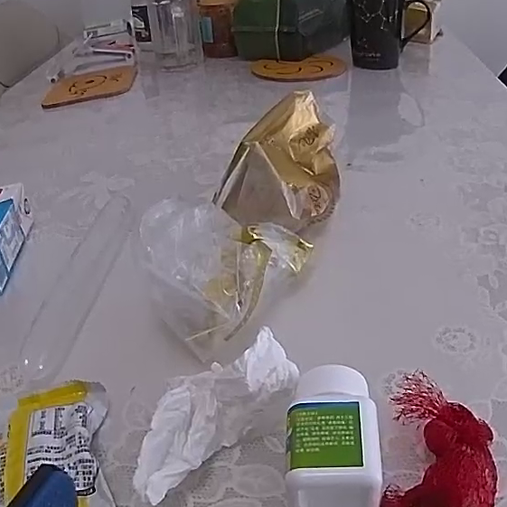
Q: If the robot picked up the black mug, would it need to carry it left or right to reach the crumpled tissue? Answer in JSON.
A: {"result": "left"}
Q: would the crumpled tissue travel farther from the camera or closer to it on its way to the black mug? Answer in JSON.
A: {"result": "farther"}
Q: Seen from the camera, does the white pill bottle appear farther or closer than the black mug? Answer in JSON.
A: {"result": "closer"}
